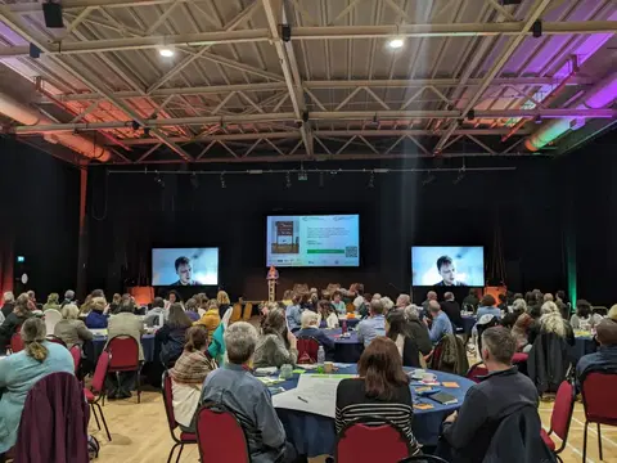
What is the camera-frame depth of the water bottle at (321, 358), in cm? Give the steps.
Edges: (321, 345), (321, 372)
Actual span across the view ~ 25.4 cm
Apparent span = 372 - 345 = 27 px
Focal length ~ 530 px
Distance = focal length * actual span / apparent span = 530 * 25.4 / 27 = 498.6 cm
